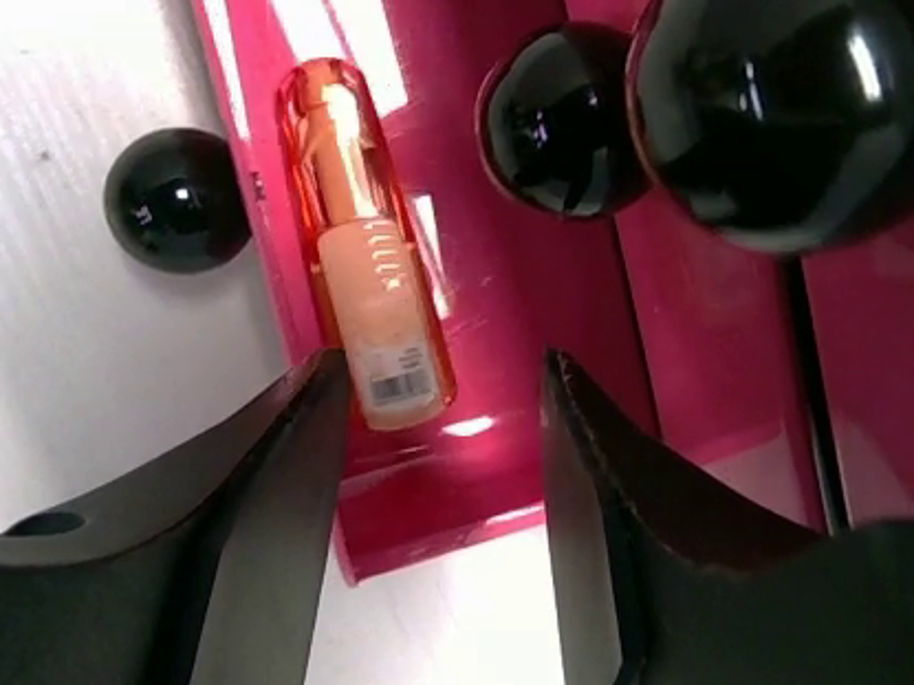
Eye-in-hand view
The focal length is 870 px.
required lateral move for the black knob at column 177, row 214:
left
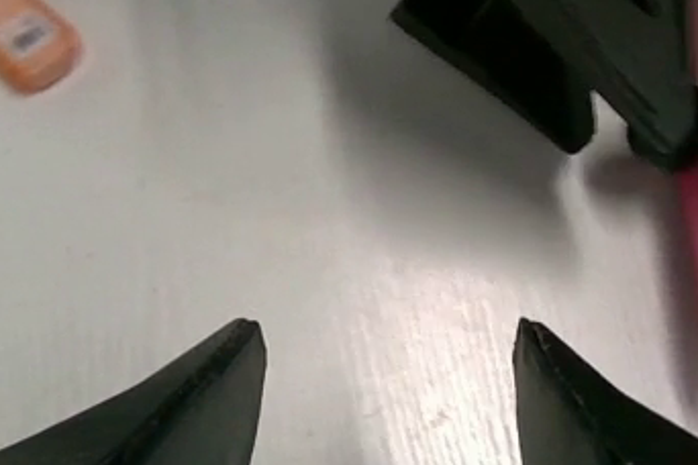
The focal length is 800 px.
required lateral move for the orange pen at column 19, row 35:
left
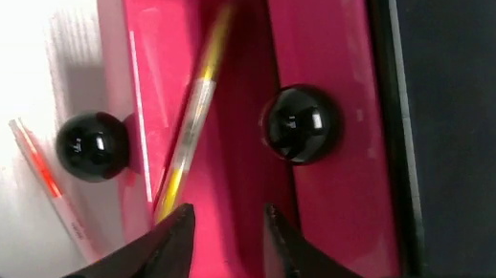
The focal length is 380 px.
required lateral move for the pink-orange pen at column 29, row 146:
left
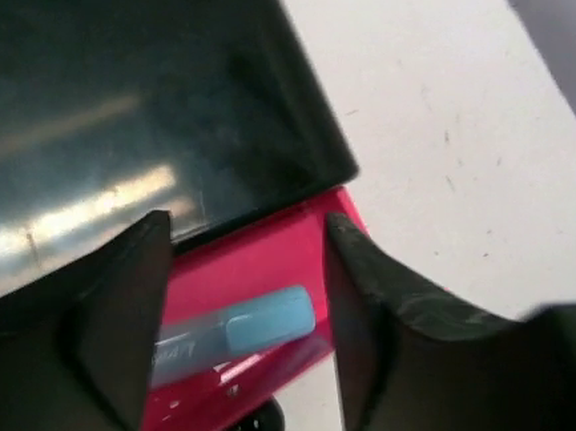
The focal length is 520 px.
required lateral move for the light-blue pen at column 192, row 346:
left
